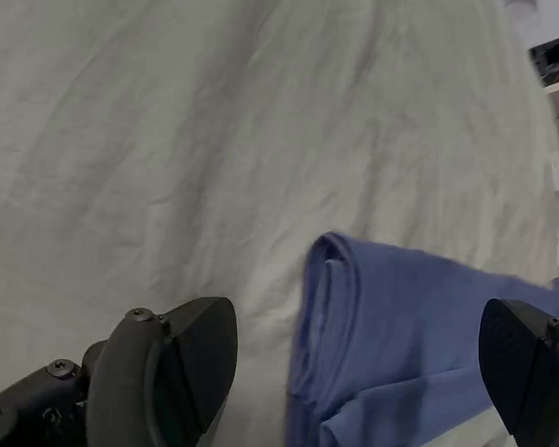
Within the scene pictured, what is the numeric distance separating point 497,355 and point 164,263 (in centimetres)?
11.0

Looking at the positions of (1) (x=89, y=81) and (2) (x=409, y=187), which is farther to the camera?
(2) (x=409, y=187)

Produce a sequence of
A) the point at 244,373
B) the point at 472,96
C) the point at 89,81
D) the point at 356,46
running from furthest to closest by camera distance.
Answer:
the point at 472,96, the point at 356,46, the point at 244,373, the point at 89,81

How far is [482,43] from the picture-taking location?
34.8 centimetres

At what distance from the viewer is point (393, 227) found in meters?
0.163

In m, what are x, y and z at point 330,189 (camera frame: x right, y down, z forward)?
(0.022, -0.015, 0.139)

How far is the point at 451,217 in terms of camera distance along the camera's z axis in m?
0.205

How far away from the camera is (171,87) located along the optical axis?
100mm

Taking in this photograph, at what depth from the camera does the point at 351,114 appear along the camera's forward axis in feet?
0.494

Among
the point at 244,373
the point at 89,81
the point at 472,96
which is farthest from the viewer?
the point at 472,96

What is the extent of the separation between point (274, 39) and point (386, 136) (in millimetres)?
83

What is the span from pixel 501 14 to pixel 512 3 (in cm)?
308.0

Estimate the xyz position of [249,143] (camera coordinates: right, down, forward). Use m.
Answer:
(-0.012, -0.029, 0.118)

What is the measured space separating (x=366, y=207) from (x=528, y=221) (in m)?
0.368

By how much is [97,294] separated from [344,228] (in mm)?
101

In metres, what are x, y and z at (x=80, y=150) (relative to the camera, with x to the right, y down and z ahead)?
(-0.059, -0.017, 0.083)

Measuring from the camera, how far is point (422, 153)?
0.188 m

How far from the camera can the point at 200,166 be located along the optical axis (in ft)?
0.347

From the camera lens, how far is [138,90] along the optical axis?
93 millimetres

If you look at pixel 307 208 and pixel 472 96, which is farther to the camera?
pixel 472 96

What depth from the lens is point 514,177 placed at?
0.334m

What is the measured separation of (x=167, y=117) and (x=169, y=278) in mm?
51

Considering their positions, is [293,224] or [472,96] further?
[472,96]
